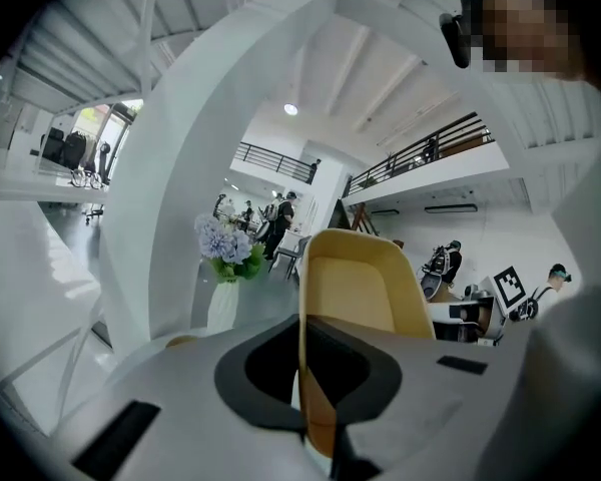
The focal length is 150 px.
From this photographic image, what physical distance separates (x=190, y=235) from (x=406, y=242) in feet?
13.65

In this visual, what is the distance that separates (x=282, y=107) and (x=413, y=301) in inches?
266.10

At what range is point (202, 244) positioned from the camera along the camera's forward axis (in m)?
0.24

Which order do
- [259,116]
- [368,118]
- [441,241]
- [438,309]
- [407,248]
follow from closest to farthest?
1. [438,309]
2. [441,241]
3. [407,248]
4. [368,118]
5. [259,116]

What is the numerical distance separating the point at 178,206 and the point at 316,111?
21.296 ft

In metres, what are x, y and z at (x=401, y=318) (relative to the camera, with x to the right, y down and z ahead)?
(0.107, 0.083, 0.134)

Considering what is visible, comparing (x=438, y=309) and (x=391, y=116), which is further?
(x=391, y=116)

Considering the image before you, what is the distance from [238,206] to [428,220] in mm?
5923

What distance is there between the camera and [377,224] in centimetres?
448.6

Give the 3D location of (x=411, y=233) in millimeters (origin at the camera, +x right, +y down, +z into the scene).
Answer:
(2716, -170, 3241)

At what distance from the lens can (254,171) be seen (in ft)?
16.86

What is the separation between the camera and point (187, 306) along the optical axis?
443mm

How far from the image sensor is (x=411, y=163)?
2.70 meters

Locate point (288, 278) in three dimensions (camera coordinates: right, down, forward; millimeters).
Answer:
(-198, 643, 2542)

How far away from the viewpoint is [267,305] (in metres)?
1.52

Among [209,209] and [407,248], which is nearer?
[209,209]

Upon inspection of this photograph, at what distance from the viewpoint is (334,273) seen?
0.15 meters

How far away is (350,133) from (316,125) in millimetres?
1362

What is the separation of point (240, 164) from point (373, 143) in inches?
204.85

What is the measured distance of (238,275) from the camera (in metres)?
0.33

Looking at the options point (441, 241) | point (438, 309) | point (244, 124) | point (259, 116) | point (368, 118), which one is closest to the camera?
point (438, 309)

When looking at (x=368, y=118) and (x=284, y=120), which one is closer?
(x=368, y=118)

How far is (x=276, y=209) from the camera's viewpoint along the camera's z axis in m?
2.93
